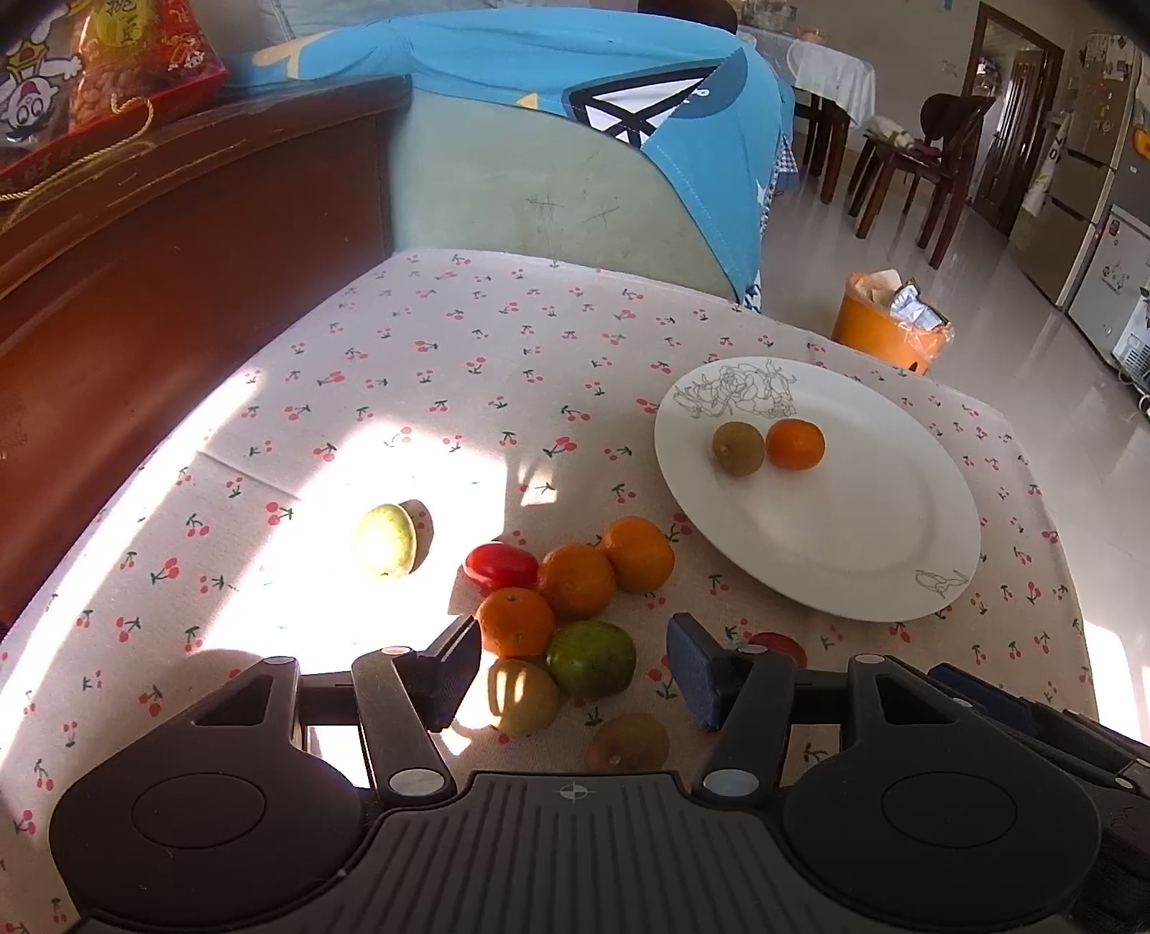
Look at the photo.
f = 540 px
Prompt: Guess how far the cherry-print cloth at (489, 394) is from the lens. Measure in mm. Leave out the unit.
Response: 315

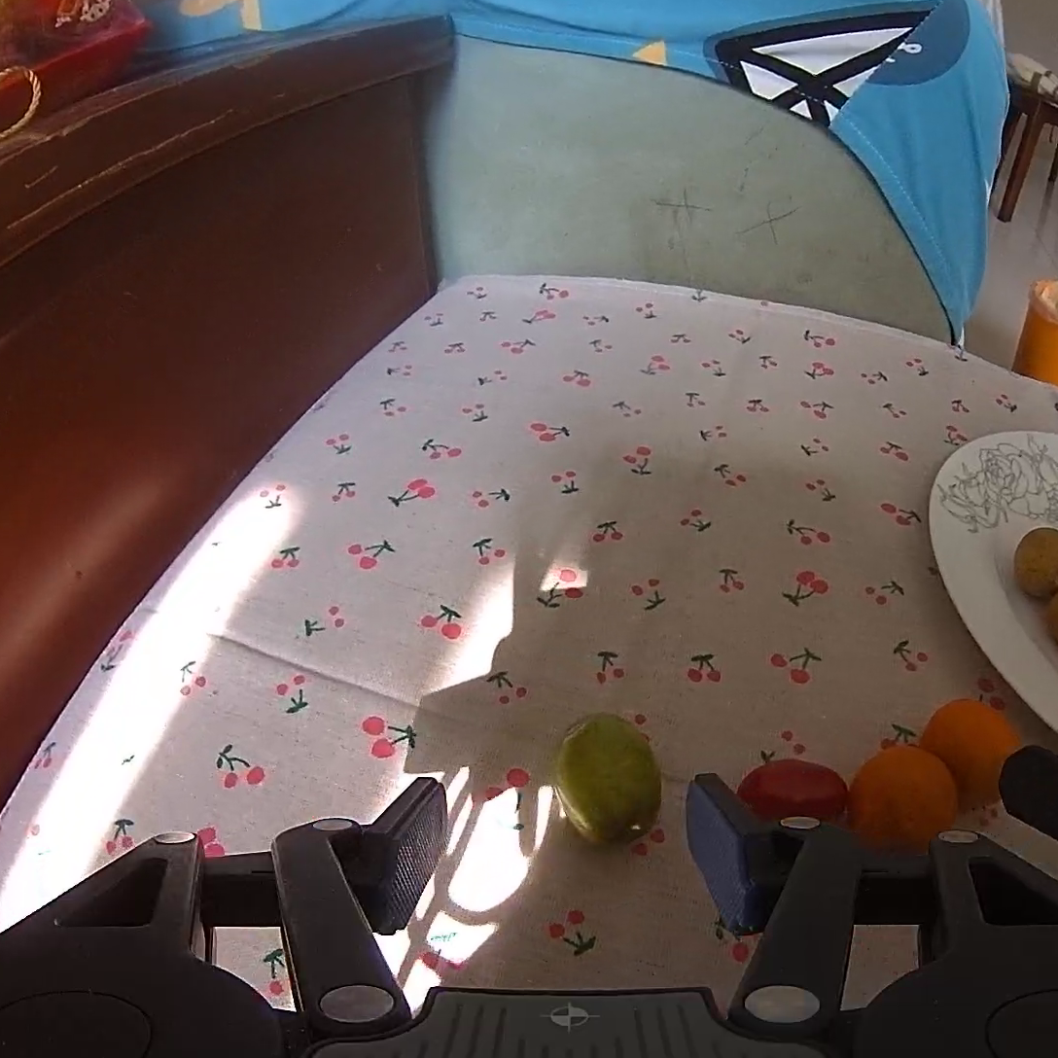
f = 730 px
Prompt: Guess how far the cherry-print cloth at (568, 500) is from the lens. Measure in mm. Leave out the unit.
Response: 282

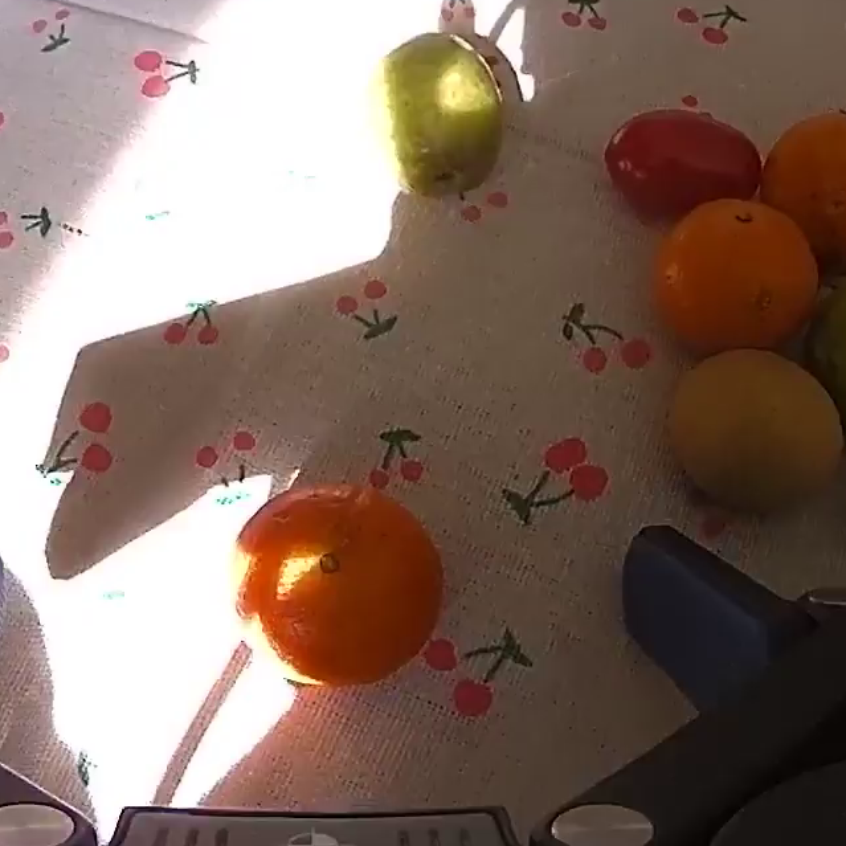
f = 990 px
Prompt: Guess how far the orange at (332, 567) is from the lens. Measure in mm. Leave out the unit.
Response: 142

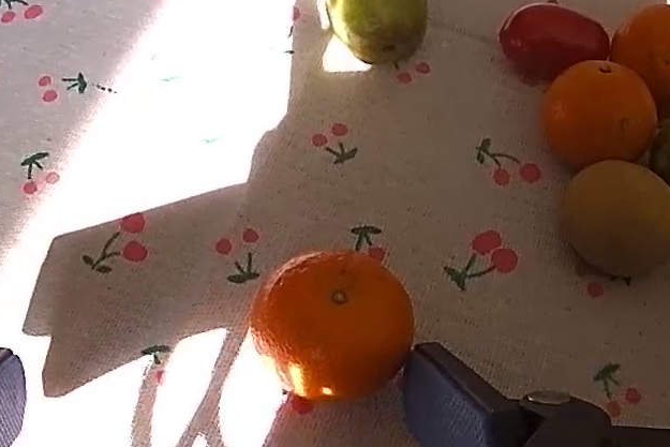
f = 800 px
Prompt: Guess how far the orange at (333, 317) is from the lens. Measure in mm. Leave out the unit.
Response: 156

